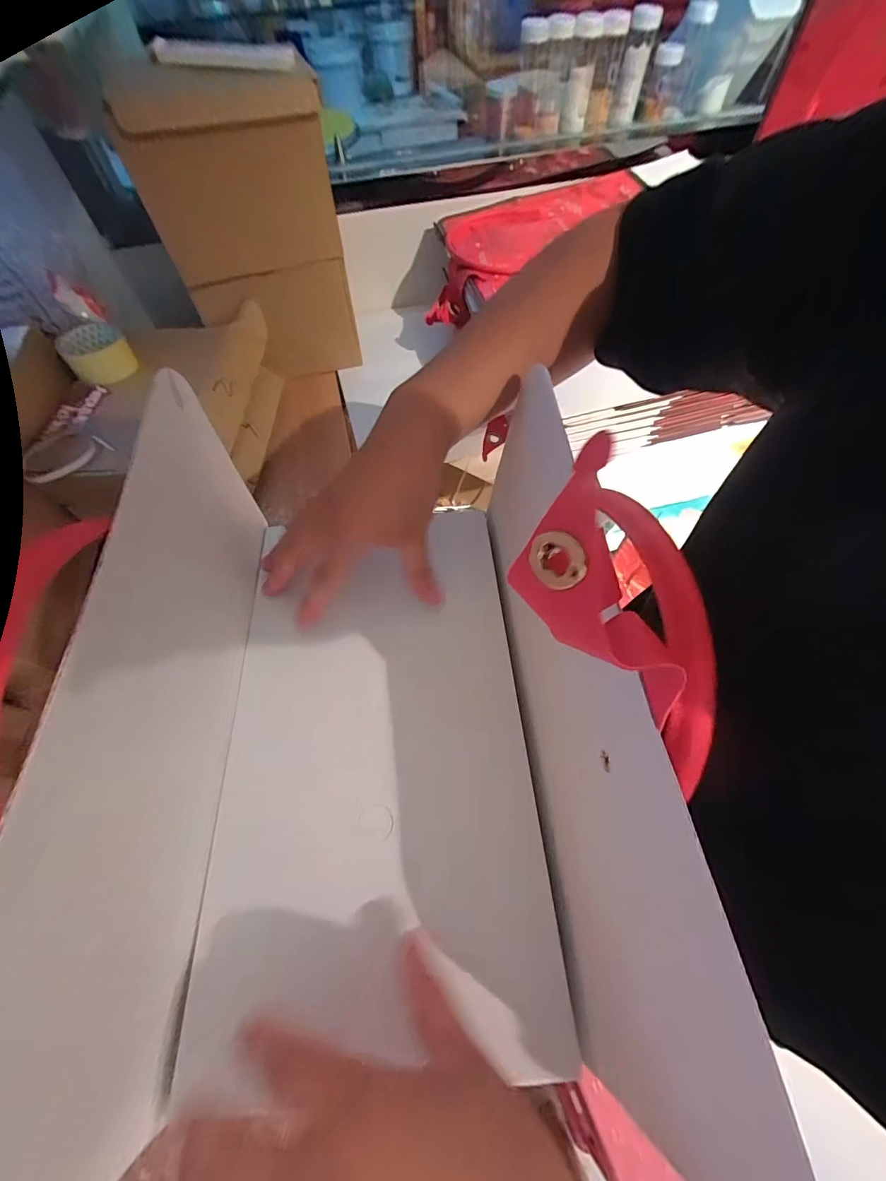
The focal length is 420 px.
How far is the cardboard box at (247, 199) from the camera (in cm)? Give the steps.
Edges: (235, 69), (285, 377)
Physical span ≈ 47.0 cm
Span in the image = √((285 − 235)² + (377 − 69)²) = 312 px
Depth = focal length × physical span / span in the image = 420 × 47.0 / 312 = 63.3 cm
